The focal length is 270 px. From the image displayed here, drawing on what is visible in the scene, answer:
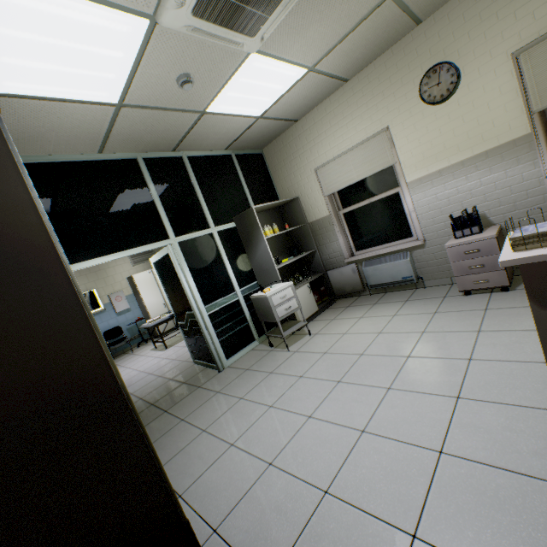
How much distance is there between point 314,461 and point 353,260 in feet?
11.5

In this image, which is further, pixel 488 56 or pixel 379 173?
pixel 379 173

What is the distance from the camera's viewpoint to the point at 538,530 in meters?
1.12

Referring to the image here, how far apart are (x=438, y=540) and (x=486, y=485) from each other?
1.21 feet

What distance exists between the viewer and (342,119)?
4.26m

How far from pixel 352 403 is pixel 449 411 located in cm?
70

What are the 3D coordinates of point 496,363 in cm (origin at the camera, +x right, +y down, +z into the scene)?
(172, 70, 211)

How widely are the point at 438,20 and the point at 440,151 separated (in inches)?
56.3

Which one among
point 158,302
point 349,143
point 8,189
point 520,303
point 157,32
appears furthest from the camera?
point 158,302

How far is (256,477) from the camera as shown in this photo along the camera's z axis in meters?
1.91

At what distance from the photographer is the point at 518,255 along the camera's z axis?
1.68 metres

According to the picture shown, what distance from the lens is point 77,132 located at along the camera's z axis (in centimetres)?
287

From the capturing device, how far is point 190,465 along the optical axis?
229 cm

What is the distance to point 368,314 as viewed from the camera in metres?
4.02

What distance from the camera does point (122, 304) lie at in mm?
8352

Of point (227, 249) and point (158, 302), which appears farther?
point (158, 302)

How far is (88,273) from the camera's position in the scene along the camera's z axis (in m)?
8.08

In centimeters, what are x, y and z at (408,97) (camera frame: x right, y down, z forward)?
(179, -232, 361)

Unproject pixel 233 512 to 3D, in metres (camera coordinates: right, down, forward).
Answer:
(-0.25, 1.49, 1.71)

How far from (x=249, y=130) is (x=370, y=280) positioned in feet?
10.4

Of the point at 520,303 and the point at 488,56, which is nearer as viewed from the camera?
the point at 520,303

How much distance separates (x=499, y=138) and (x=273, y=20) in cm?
282

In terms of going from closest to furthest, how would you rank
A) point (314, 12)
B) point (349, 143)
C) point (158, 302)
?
point (314, 12)
point (349, 143)
point (158, 302)
